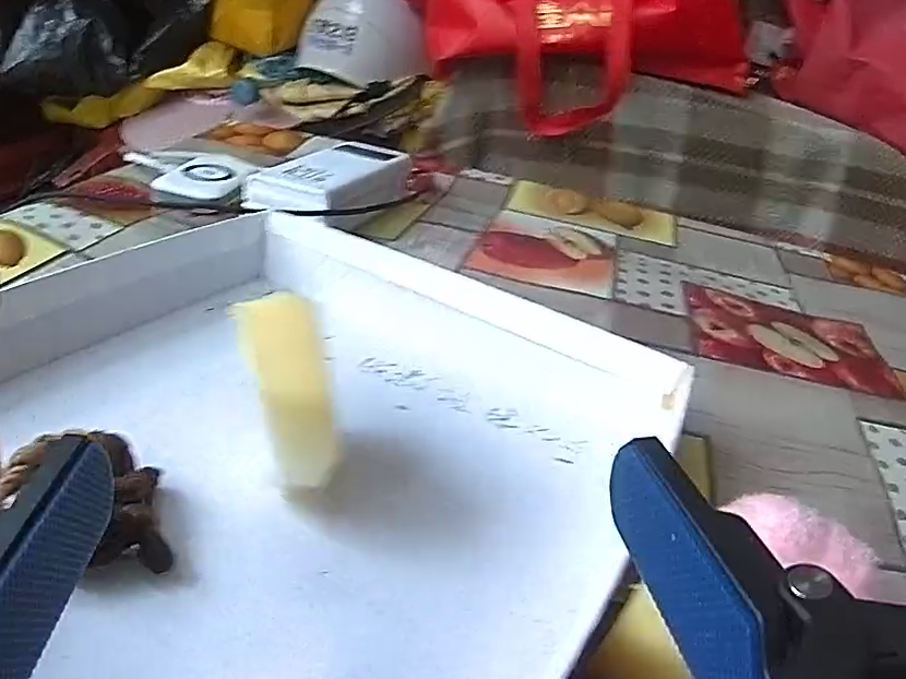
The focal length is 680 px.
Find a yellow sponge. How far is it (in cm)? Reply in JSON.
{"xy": [297, 402], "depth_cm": 21.9}
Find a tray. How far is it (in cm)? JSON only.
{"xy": [477, 304], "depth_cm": 31.8}
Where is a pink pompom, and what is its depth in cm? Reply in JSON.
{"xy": [805, 538], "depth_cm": 15.1}
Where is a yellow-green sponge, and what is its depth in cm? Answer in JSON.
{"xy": [641, 653], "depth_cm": 14.7}
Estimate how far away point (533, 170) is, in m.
0.77
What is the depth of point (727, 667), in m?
0.07
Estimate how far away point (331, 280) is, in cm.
36.5
